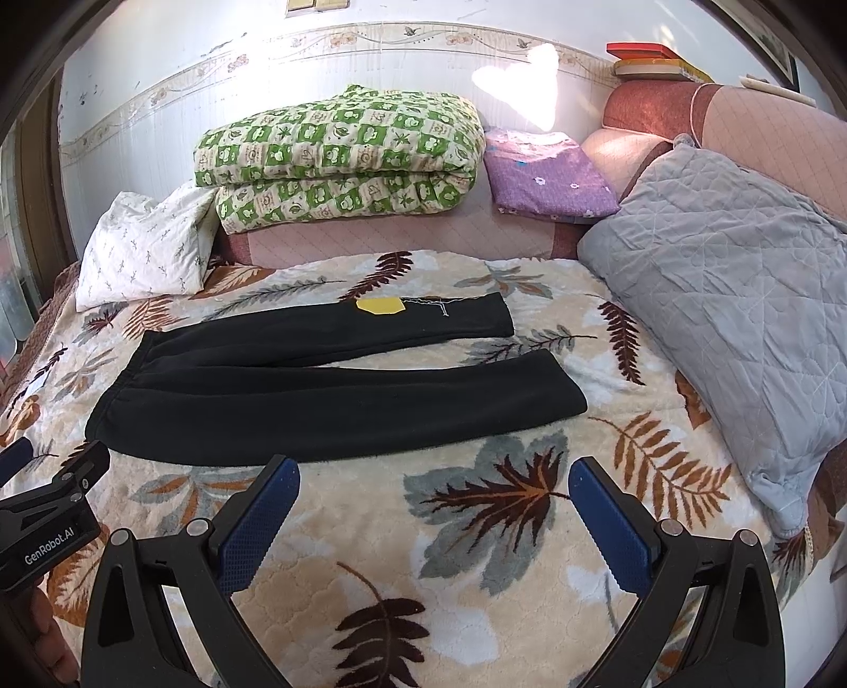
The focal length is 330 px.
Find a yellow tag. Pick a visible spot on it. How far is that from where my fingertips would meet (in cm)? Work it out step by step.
Where the fingertips would meet: at (435, 453), depth ~ 12.9 cm
Yellow tag: at (380, 307), depth ~ 44.2 cm
Ahead = object depth - fingertip depth = 44.2 - 12.9 = 31.3 cm
Right of the fingertips ~ -7.2 cm
Down from the fingertips ~ -11.5 cm
Distance = sqrt(ahead**2 + right**2 + down**2) = sqrt(31.3**2 + (-7.2)**2 + (-11.5)**2) = 34.1 cm
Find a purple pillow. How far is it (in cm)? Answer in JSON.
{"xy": [539, 175], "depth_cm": 55.2}
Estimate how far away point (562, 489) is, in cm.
24.2
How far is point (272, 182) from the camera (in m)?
0.45
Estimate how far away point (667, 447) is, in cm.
26.8
